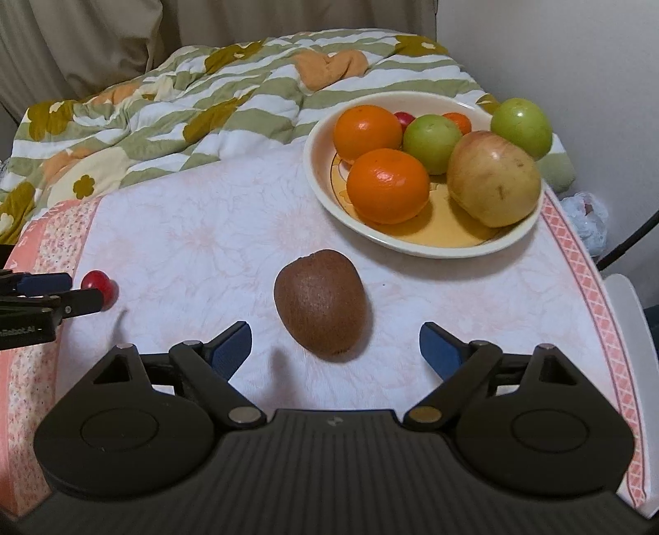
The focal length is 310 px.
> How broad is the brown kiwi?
2.0 inches.
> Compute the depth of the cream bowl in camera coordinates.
9.1 inches.
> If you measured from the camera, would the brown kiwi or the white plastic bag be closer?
The brown kiwi.
